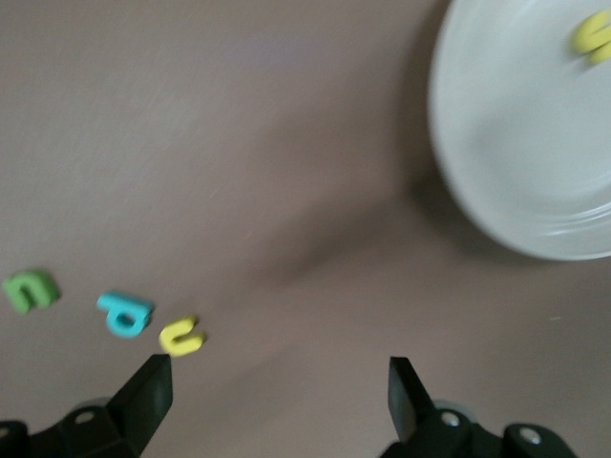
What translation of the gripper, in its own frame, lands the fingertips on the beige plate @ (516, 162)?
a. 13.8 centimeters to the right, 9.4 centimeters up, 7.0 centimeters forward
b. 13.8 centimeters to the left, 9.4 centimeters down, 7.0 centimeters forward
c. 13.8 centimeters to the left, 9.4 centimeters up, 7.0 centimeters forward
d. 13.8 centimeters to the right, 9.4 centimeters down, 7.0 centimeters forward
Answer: a.
